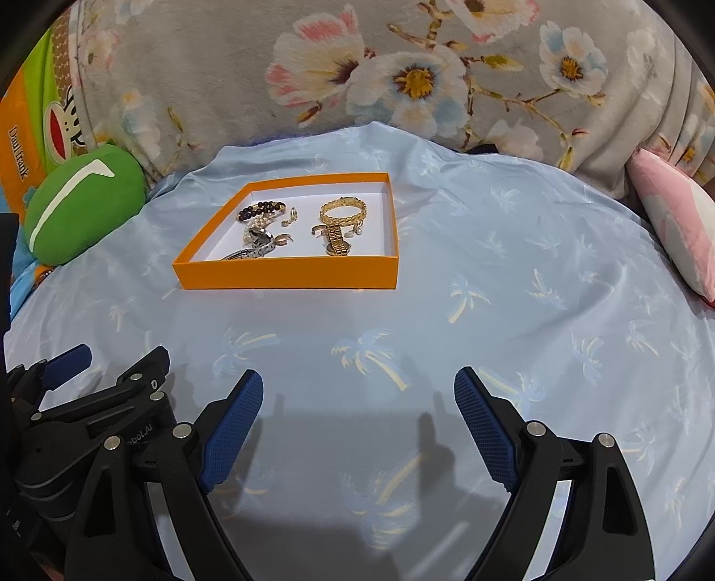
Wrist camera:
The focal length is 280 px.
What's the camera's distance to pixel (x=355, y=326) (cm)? 19.4 cm
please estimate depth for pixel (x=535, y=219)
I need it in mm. 301 mm
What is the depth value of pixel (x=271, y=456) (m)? 0.125 m
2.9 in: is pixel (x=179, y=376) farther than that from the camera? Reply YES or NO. YES
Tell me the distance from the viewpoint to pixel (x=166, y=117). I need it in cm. 37.3 cm
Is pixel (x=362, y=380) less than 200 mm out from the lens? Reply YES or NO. YES
